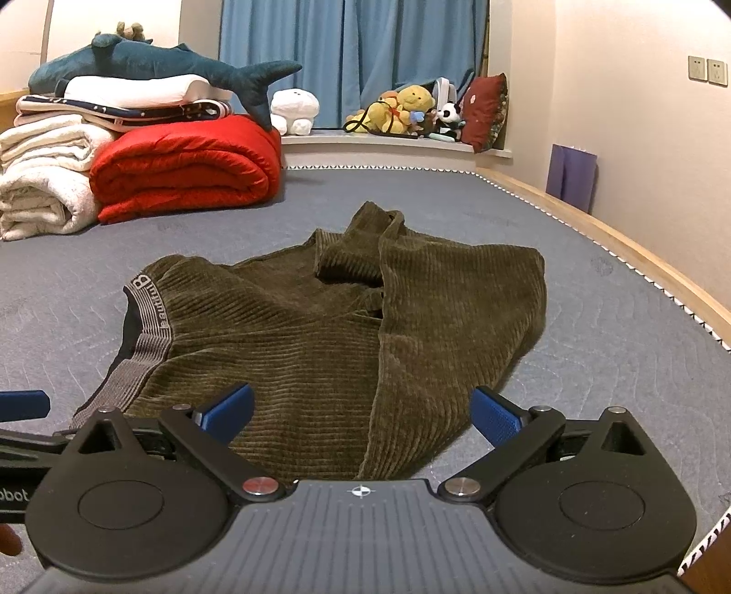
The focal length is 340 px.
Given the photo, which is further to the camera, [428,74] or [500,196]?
[428,74]

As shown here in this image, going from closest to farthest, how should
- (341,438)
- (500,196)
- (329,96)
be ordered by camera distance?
1. (341,438)
2. (500,196)
3. (329,96)

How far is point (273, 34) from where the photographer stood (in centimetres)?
141.4

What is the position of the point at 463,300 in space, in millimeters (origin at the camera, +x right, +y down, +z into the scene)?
(119, -12, 404)

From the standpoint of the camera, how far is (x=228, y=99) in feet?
2.904

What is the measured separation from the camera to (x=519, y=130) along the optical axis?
4.216 ft

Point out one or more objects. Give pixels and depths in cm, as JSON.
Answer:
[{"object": "red quilt", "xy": [188, 165], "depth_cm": 75.3}, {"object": "plush shark", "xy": [160, 64], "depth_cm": 74.2}, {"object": "grey striped waistband", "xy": [137, 361], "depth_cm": 29.1}]

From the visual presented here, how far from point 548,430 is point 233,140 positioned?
91.5cm

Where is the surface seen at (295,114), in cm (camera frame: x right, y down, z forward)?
(-29.5, -82.7, 124.2)

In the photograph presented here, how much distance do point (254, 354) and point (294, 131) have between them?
123.8 cm

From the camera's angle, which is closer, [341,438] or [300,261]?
[341,438]

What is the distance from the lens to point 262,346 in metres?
0.343

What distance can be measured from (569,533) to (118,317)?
0.545 meters

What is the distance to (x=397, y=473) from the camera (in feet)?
0.698

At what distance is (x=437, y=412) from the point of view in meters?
0.250

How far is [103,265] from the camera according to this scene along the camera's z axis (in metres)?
0.555

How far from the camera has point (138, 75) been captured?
0.731m

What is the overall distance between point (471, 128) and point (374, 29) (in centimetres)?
92.1
